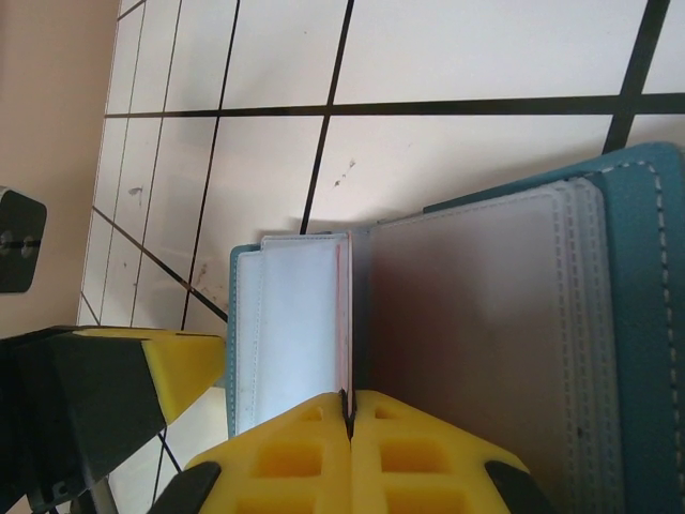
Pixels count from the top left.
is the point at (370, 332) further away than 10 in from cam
No.
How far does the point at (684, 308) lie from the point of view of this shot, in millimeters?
The camera is 69 mm from the point at (684, 308).
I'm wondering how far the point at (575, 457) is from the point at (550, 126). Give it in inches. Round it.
Approximately 3 in.
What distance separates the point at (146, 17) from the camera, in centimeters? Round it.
It's roughly 36 cm from the lens.
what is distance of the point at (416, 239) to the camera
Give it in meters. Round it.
Somewhere near 0.11 m.
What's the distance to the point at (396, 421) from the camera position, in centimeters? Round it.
Its depth is about 8 cm.
